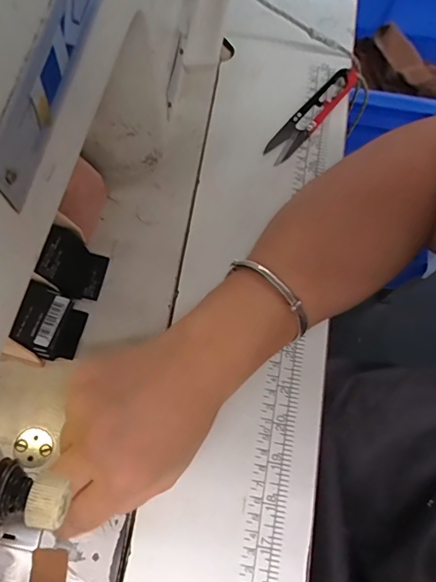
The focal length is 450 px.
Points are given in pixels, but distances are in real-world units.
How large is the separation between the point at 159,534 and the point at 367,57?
0.630 metres

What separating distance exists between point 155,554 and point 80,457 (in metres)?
0.095

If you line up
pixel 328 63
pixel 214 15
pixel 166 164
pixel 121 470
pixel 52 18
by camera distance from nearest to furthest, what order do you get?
pixel 52 18 → pixel 121 470 → pixel 214 15 → pixel 166 164 → pixel 328 63

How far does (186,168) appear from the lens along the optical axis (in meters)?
0.364

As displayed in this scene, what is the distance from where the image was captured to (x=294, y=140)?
1.241 ft

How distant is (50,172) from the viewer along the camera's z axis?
0.159 m

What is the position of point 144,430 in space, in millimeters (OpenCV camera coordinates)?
(-39, 73, 228)

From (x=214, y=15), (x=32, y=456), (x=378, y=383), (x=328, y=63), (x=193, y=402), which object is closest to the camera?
(x=193, y=402)

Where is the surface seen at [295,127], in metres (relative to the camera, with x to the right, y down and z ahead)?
(0.062, -0.132, 0.383)

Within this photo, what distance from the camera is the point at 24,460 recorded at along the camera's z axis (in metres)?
0.275

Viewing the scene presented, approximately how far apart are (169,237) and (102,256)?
0.053 metres

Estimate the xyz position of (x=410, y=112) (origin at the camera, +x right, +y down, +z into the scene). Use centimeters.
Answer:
(19.8, -18.3, 50.1)

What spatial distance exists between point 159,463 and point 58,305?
118 mm

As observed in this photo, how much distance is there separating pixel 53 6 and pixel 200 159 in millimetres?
226

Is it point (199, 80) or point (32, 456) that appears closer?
point (32, 456)

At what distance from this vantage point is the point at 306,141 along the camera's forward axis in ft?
1.254

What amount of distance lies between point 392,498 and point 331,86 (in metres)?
0.383

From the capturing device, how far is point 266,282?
275mm

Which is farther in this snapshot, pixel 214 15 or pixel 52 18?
pixel 214 15

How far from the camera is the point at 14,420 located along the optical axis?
28.4 cm

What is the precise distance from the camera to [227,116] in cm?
38.3

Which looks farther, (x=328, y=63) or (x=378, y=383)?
(x=378, y=383)

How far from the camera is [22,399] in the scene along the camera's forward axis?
0.290 metres
